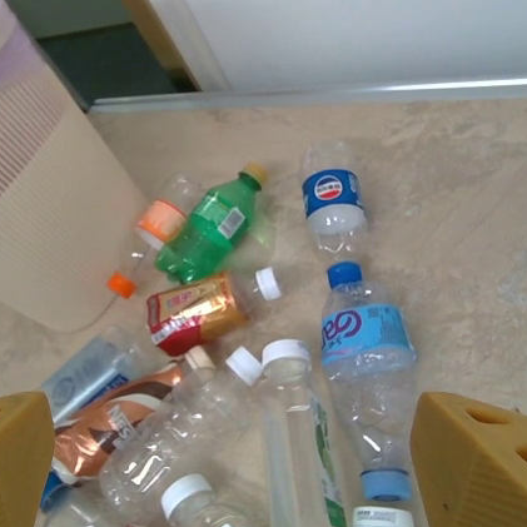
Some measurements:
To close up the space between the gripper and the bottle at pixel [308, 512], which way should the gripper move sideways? right
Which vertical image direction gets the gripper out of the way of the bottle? up
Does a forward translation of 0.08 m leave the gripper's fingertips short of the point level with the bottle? yes
